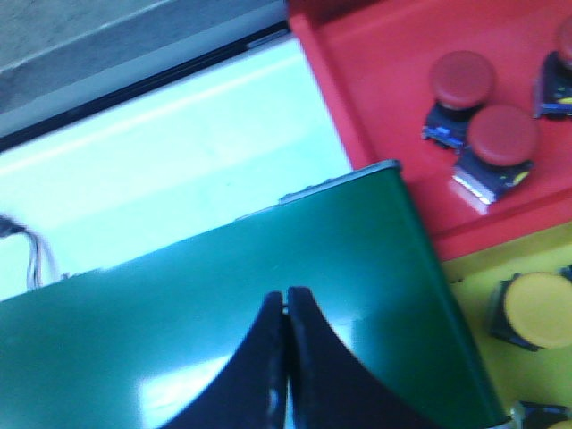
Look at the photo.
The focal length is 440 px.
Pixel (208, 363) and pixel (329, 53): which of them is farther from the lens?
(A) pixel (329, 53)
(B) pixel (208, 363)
(A) pixel (329, 53)
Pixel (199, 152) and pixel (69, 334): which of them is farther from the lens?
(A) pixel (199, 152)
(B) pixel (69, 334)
(A) pixel (199, 152)
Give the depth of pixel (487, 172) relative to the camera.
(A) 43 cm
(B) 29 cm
(B) 29 cm
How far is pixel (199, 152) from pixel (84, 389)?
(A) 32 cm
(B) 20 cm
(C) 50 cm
(B) 20 cm
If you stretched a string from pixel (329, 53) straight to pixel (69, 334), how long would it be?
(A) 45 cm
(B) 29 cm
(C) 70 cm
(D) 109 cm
(B) 29 cm
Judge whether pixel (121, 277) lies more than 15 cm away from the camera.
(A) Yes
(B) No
(A) Yes
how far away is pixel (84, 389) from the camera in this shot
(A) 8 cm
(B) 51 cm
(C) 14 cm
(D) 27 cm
(D) 27 cm
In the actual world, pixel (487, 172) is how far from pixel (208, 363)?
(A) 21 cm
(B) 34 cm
(A) 21 cm
